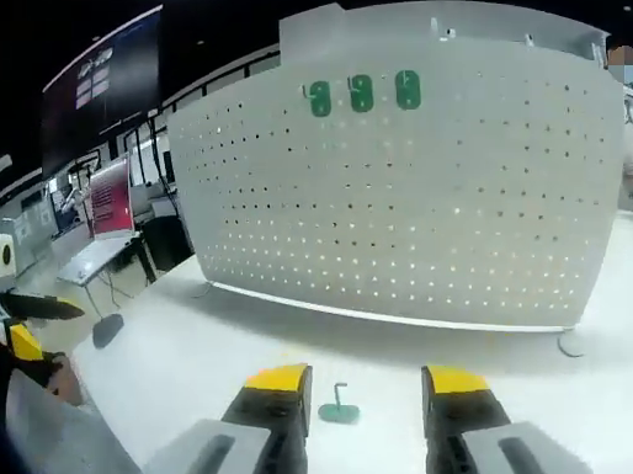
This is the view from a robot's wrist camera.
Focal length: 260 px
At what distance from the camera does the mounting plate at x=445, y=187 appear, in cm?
25.6 cm

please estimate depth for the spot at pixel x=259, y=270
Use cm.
44.9 cm

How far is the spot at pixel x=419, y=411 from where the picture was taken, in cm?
21.8 cm

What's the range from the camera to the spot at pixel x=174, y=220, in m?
2.452 m

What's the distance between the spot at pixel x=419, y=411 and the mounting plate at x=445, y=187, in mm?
250 mm

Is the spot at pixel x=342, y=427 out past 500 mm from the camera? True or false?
false

